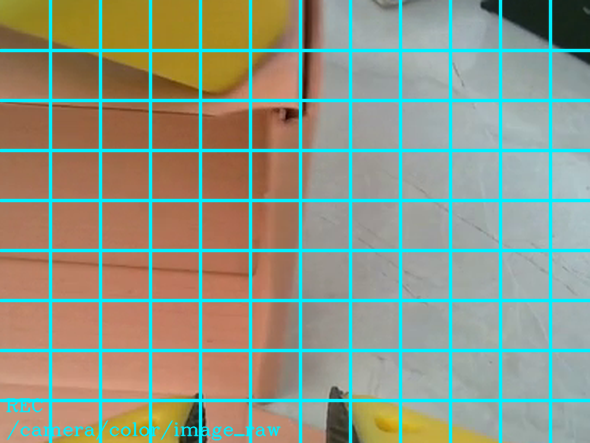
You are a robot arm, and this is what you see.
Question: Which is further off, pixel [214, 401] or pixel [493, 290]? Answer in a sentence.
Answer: Pixel [493, 290] is deeper.

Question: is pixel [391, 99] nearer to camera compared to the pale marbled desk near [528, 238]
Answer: no

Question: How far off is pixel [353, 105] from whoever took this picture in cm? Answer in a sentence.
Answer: It's about 23.0 centimeters away.

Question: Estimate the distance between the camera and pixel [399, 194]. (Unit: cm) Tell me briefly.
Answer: Around 20.0 centimeters.

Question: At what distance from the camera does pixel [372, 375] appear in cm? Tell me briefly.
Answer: Around 15.8 centimeters.

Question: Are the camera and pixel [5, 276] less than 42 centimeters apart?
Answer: yes

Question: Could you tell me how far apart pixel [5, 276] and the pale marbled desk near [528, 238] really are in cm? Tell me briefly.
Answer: Just about 16.6 centimeters.

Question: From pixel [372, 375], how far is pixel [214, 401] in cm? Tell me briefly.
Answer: Roughly 4.3 centimeters.

